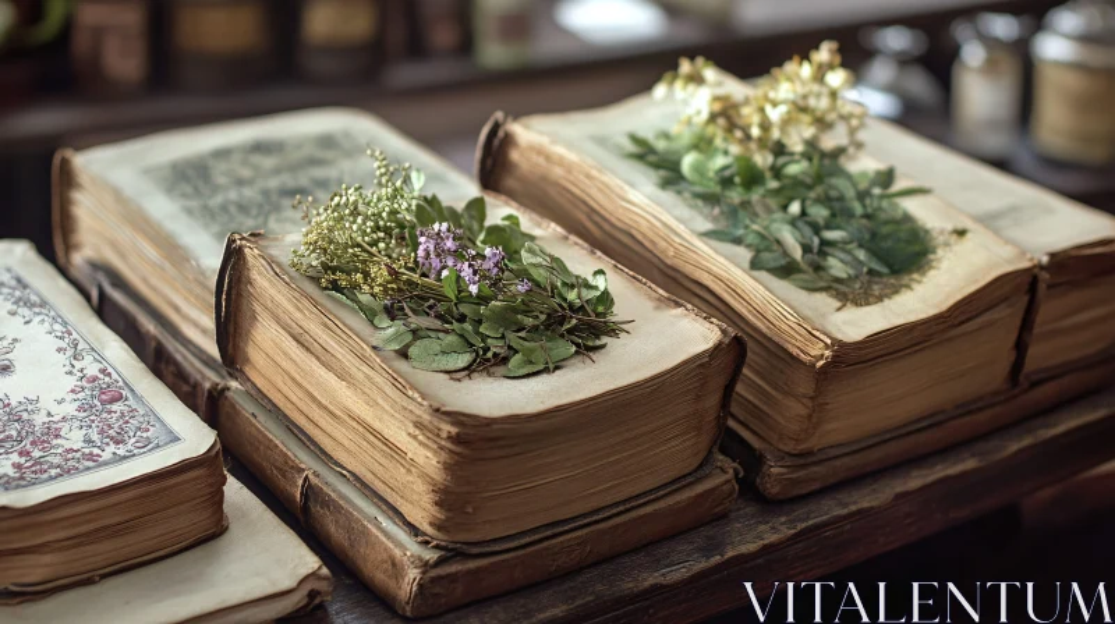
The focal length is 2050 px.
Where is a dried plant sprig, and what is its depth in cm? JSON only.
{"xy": [452, 280], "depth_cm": 76.4}
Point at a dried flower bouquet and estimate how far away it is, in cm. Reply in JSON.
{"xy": [790, 178], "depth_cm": 89.2}
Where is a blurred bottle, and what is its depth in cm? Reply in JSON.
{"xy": [988, 85], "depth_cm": 152.5}
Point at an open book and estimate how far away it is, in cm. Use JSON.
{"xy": [782, 321], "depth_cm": 79.9}
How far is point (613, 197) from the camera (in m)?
0.88
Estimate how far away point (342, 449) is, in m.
0.77
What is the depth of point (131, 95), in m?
1.35
